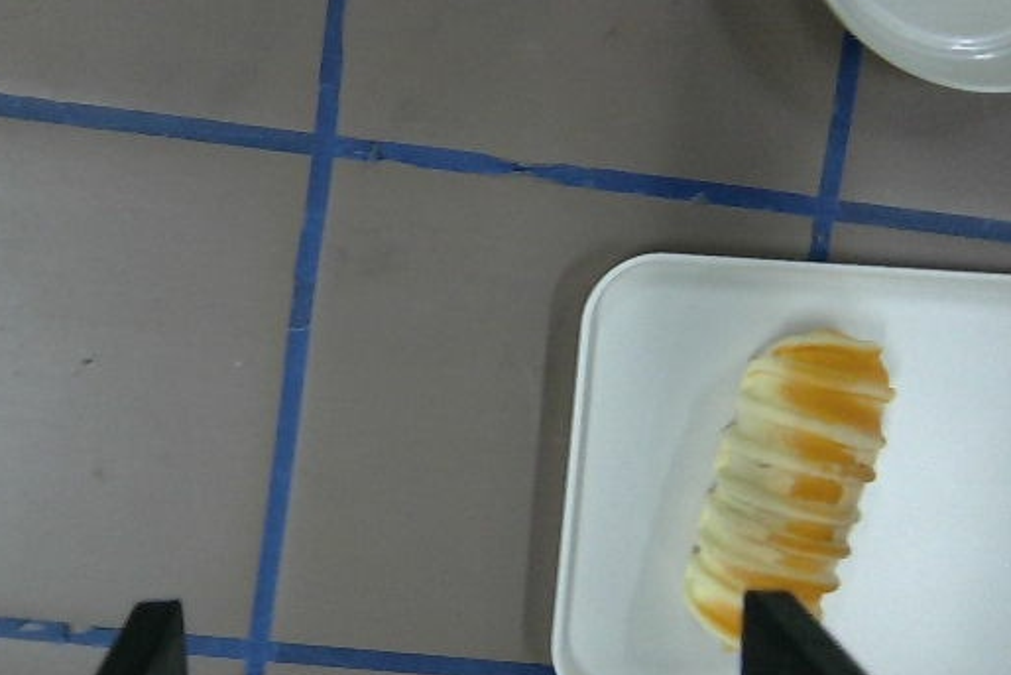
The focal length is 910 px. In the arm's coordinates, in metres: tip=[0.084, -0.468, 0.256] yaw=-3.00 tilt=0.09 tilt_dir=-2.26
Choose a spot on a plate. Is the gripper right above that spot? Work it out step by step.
Plate: pixel (675, 323)
Spot straight below the gripper: (381, 386)
Offset right in the image ≈ 0.139 m
Offset up in the image ≈ 0.027 m
Image right, in the arm's axes = (cos(yaw), sin(yaw)) = (cos(-3.00), sin(-3.00)) = (-0.990, -0.141)
Image up, in the arm's axes = (-sin(yaw), cos(yaw)) = (0.141, -0.990)
Move = offset right × image right + offset up × image up = 0.139 × (-0.990, -0.141) + 0.027 × (0.141, -0.990) = (-0.134, -0.046) m
Goal = tip + move = (0.084, -0.468) + (-0.134, -0.046) = (-0.050, -0.514) m
Distance to move = √((-0.134)² + (-0.046)²) = 0.142 m
Lined up (within 0.02 m)? 0.142 ≥ 0.02, so no
